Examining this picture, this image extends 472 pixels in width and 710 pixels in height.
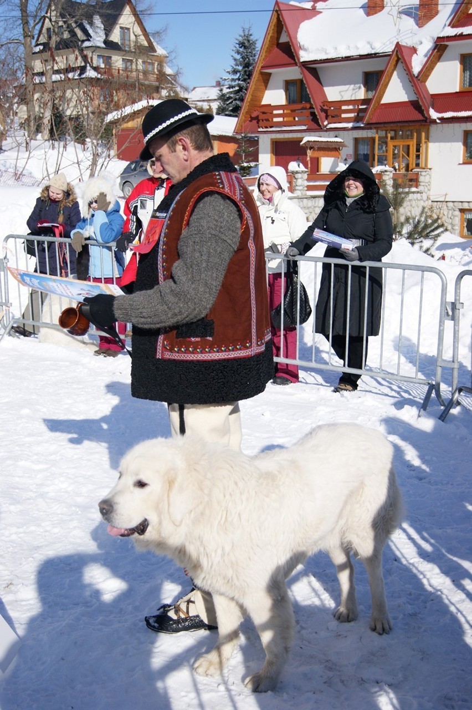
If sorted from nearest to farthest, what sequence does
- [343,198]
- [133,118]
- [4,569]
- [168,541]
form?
[168,541]
[4,569]
[343,198]
[133,118]

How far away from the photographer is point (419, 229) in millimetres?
15586

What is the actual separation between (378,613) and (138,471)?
4.44 feet

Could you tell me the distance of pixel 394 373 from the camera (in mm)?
7359

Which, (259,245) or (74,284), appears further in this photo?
(74,284)

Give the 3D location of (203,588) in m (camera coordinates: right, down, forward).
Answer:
(-0.13, 0.92, 2.64)

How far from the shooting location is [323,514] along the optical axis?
2715mm

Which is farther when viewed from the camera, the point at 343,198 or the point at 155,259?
the point at 343,198

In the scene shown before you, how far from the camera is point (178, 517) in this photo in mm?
2443

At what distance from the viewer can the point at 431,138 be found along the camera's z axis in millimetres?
27781

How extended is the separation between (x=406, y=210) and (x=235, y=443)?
24.0 meters

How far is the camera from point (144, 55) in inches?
1112

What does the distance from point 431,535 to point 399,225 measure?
1277 cm

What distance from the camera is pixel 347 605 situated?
3082 millimetres

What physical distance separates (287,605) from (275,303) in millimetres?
4574

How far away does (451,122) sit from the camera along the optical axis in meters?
26.9

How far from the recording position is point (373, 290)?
6.36 meters

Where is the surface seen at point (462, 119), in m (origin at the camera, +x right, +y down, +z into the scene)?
(8.90, -9.23, 26.41)

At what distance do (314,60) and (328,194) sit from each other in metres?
26.3

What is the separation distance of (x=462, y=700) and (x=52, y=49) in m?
22.8

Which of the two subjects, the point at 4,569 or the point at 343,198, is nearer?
the point at 4,569

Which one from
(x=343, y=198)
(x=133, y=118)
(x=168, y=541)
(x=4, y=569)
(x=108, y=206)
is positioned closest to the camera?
(x=168, y=541)

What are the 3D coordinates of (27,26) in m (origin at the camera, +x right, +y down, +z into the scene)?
(-8.23, -12.95, 26.55)
